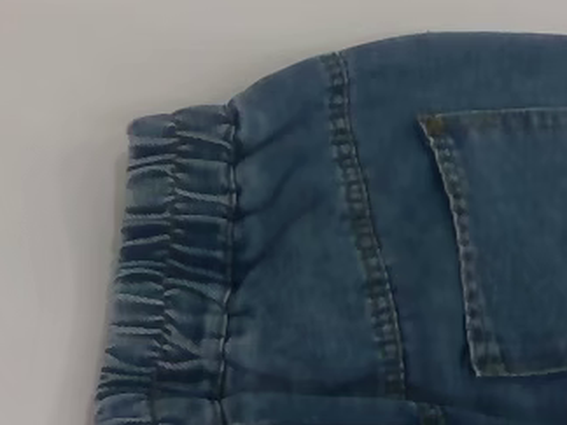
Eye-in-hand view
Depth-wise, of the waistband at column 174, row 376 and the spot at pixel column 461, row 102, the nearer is the waistband at column 174, row 376.
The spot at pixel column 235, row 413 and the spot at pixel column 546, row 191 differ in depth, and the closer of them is the spot at pixel column 235, row 413.
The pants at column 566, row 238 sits 17.5 inches from the camera.
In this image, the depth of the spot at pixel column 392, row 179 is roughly 17.2 inches.
